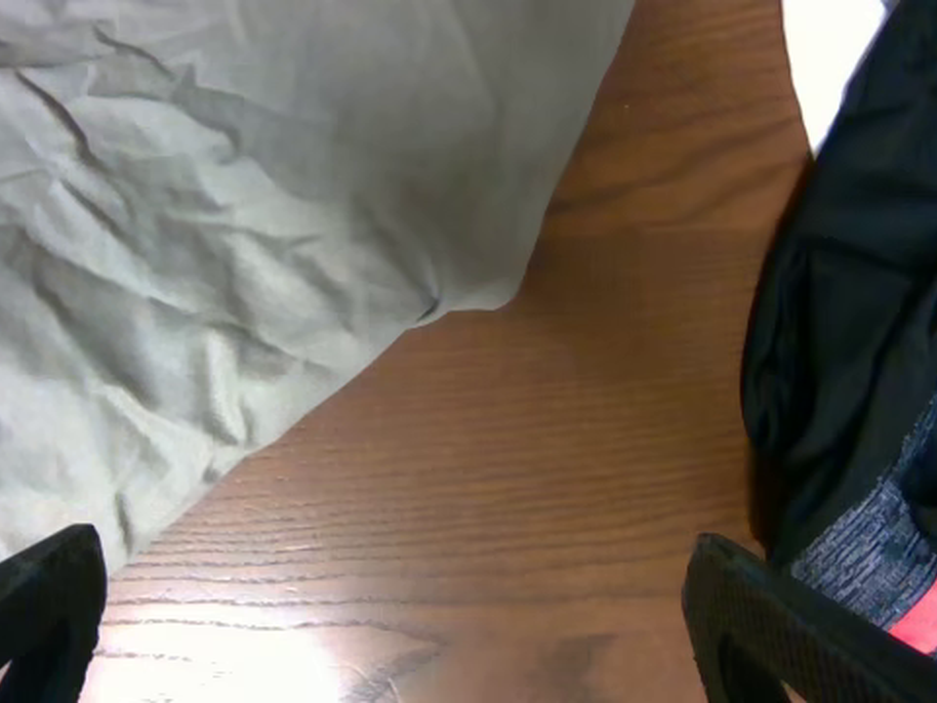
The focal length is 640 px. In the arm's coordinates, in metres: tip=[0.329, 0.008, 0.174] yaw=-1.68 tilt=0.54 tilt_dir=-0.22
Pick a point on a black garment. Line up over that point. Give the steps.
Black garment: pixel (889, 352)
Going straight down, the gripper lands at: (368, 472)
Gap right in the picture: about 0.209 m
Gap up in the picture: about 0.051 m
Picture right, in the arm's axes = (cos(yaw), sin(yaw)) = (cos(-1.68), sin(-1.68)) = (-0.109, -0.994)
Picture up, in the arm's axes = (-sin(yaw), cos(yaw)) = (0.994, -0.109)
Move = gap right * picture right + gap up * picture up = 0.209 * (-0.109, -0.994) + 0.051 * (0.994, -0.109) = (0.028, -0.213) m
Goal = tip + move = (0.329, 0.008) + (0.028, -0.213) = (0.357, -0.205) m
Distance to move = sqrt(0.028^2 + (-0.213)^2) = 0.215 m
Already lined up (within 0.02 m)? 0.215 >= 0.02, so no
